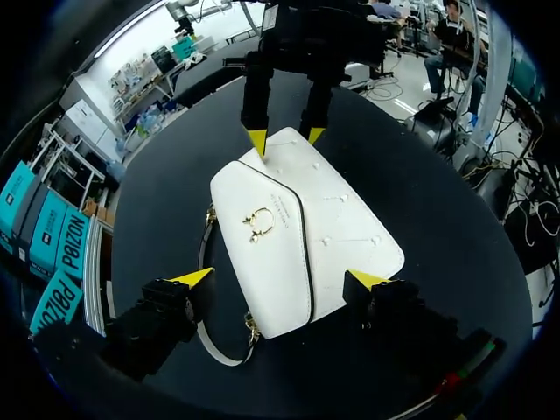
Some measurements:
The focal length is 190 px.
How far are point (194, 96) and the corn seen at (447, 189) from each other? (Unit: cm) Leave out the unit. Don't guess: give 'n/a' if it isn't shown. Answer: n/a
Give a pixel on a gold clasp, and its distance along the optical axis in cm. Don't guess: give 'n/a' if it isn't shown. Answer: (259, 224), 17.9 centimetres
